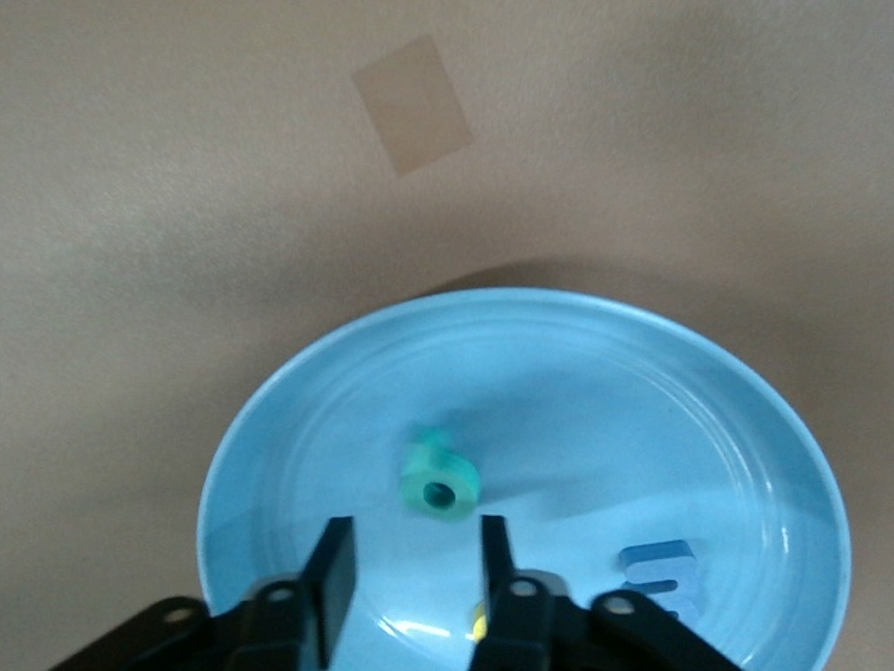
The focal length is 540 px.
Question: How much should the claw move across and up or down to aim at the blue plate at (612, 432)? (Unit: metres) Count left and up as positive.
Answer: -0.060, +0.034

